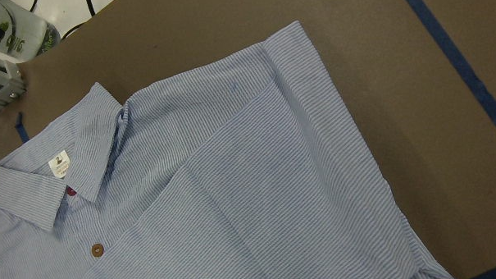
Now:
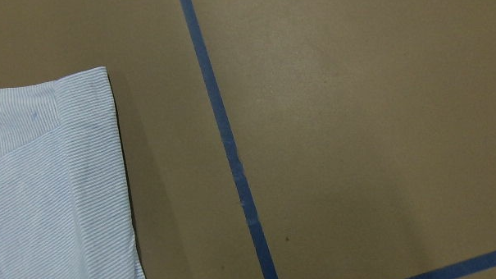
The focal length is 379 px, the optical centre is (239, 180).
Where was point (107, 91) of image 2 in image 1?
[309, 43]
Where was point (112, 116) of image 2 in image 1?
[323, 66]
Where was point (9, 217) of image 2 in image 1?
[237, 188]
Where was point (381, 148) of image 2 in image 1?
out of view
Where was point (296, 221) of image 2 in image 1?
out of view
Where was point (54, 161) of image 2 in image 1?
[268, 125]
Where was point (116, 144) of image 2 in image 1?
[338, 91]
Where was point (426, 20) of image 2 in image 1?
out of view
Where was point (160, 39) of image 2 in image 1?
out of view
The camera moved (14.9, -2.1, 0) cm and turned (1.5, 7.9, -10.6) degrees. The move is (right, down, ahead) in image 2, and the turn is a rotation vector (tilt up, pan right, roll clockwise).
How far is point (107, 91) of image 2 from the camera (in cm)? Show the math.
Same point in image 1: (309, 43)
Lens distortion: small
With the camera's turn undone = (309, 43) rotated by (-1.5, -7.9, 10.6) degrees = (278, 67)
Disparity in x = 278 − 107 = 171 px
Pixels from centre = 278 − 239 = 39 px
Depth = (focal length × move right − pixels from centre × move ahead) / disparity = (379 × 14.9 − 39 × 0) / 171 = (5647.1 − 0) / 171 = 5647.1 / 171 = 33.0 cm
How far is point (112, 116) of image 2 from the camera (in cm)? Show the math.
Same point in image 1: (323, 66)
Lens distortion: small
With the camera's turn undone = (323, 66) rotated by (-1.5, -7.9, 10.6) degrees = (287, 91)
Disparity in x = 287 − 112 = 175 px
Pixels from centre = 287 − 239 = 48 px
Depth = (focal length × move right − pixels from centre × move ahead) / disparity = (379 × 14.9 − 48 × 0) / 175 = (5647.1 − 0) / 175 = 5647.1 / 175 = 32.3 cm
